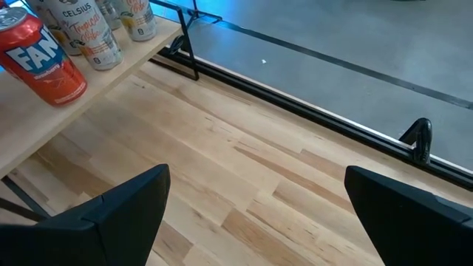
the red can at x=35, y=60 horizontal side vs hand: left
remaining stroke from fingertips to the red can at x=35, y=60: 20.9 cm
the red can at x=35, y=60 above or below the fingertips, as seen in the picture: above
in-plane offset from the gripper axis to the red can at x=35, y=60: 26.6 cm left / 3.7 cm up
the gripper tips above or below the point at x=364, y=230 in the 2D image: above
